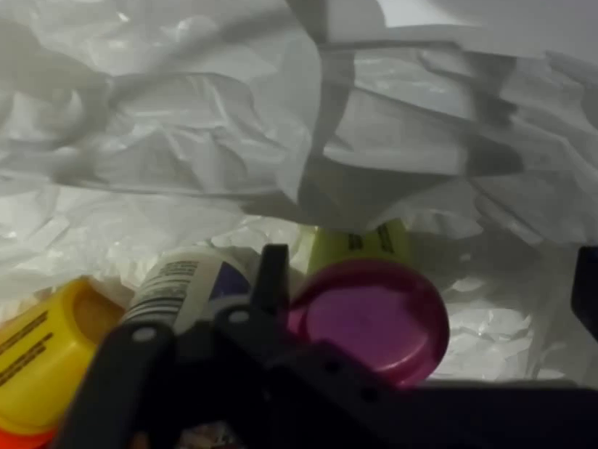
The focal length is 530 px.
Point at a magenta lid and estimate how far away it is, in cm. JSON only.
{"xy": [368, 308], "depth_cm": 15.9}
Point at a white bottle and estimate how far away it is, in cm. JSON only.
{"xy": [197, 275], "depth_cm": 19.8}
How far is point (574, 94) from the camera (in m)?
0.154
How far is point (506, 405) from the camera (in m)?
0.091
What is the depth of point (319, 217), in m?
0.161
